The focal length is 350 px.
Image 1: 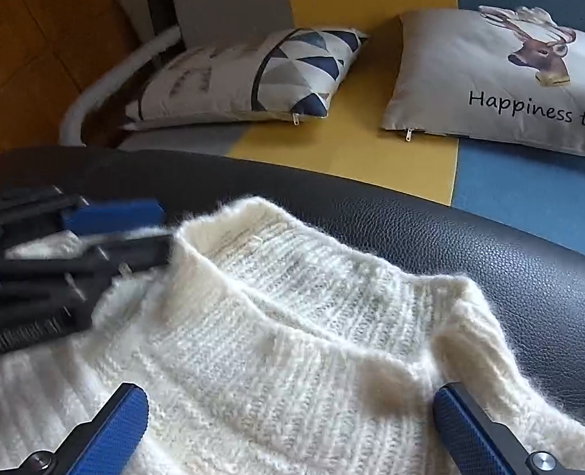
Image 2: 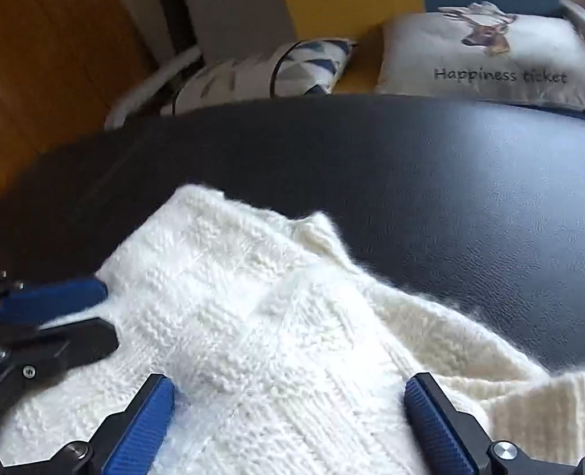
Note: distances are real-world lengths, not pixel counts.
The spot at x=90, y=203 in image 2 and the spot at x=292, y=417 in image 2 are 17 inches apart.
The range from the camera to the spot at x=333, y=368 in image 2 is 4 inches.
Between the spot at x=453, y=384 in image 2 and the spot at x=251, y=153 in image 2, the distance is 11 inches.
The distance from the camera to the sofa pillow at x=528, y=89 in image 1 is 16 inches.
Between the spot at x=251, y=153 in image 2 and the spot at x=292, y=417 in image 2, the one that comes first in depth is the spot at x=292, y=417 in image 2.
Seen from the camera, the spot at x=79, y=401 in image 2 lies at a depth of 4 inches.
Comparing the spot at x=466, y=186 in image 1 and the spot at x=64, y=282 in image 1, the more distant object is the spot at x=466, y=186 in image 1.
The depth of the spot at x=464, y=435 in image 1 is 3 inches.
